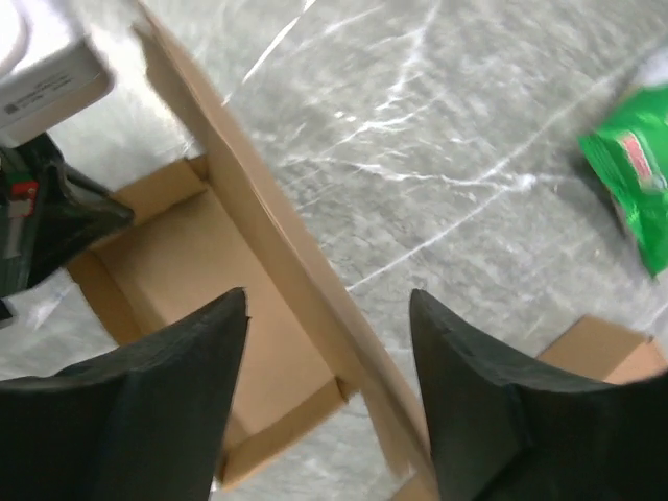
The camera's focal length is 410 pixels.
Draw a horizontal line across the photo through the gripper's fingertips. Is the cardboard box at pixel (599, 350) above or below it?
below
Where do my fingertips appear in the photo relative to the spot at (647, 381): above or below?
above
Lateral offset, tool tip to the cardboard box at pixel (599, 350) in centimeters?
right 22.1
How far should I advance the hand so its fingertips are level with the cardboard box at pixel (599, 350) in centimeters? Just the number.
7.3
